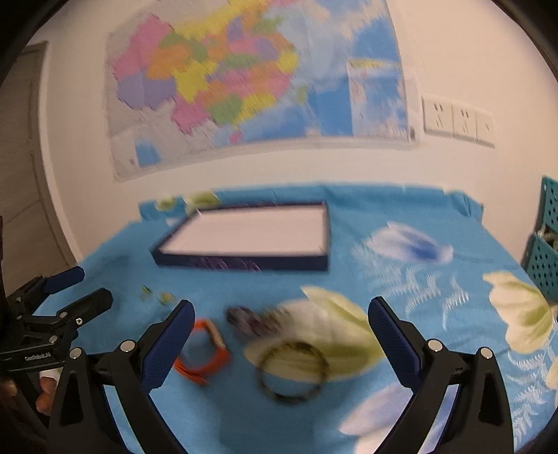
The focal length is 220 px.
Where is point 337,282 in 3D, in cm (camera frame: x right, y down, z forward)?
(7.2, 5.2, 26.1)

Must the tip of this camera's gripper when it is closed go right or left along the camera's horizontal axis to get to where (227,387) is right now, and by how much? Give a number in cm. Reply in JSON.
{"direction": "left", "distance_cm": 4.8}

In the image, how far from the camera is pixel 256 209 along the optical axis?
451 mm

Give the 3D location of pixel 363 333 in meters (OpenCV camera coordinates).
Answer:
(0.082, 0.090, 0.185)

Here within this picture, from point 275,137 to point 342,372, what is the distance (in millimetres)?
467

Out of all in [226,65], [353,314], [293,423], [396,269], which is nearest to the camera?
[293,423]

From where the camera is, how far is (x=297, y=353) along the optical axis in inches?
7.12

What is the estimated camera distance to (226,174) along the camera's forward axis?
20.54 inches

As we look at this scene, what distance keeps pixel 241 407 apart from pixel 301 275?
18.3 centimetres

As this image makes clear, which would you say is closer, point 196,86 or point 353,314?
point 353,314

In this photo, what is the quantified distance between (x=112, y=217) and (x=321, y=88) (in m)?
0.884

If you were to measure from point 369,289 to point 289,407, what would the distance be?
6.51 inches

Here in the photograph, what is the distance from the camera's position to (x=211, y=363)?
16.1 cm

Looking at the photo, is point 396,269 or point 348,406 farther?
point 396,269

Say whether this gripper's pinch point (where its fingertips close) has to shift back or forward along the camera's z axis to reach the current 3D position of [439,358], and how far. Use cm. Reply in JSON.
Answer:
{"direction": "back", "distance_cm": 7.8}

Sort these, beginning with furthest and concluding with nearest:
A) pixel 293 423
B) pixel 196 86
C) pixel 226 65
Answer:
1. pixel 196 86
2. pixel 226 65
3. pixel 293 423

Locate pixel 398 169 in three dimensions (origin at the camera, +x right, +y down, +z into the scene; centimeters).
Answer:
(27.8, -17.0, 42.9)

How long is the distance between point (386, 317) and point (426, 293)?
0.604 feet

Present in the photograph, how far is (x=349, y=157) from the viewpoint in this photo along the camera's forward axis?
1.456ft

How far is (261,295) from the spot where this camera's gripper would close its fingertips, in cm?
13.3

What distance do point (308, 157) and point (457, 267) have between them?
382mm

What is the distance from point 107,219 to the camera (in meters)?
0.700

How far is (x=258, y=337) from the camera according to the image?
7.98 inches

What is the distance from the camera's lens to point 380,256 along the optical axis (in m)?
0.293

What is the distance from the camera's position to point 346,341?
0.182 m

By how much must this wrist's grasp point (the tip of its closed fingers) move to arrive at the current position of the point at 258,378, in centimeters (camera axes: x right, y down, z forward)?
(-2.0, 8.5, 3.2)

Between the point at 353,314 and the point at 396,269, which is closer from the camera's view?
the point at 353,314
